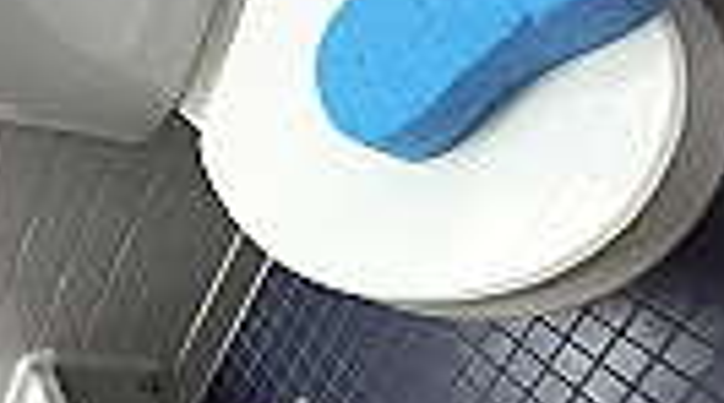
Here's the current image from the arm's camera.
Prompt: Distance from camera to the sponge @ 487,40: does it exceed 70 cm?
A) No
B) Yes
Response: A) No

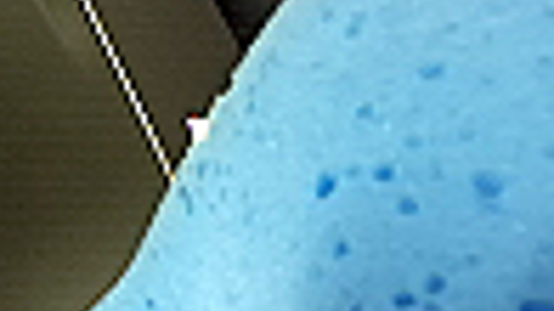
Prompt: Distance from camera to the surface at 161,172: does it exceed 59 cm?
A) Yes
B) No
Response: B) No

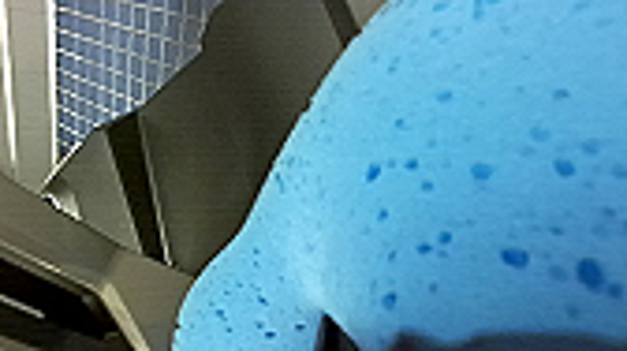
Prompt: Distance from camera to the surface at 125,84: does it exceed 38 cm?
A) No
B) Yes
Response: B) Yes

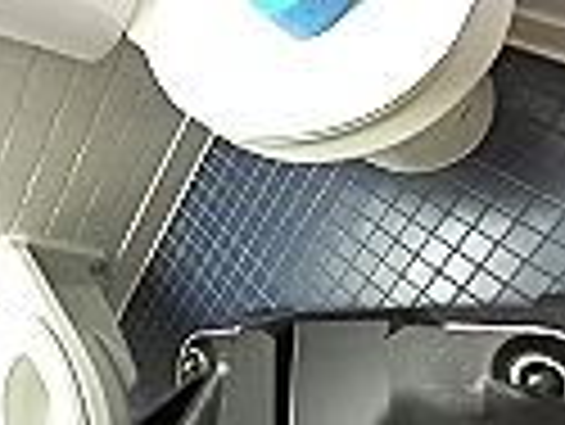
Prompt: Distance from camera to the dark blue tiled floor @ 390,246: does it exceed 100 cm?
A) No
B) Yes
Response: A) No

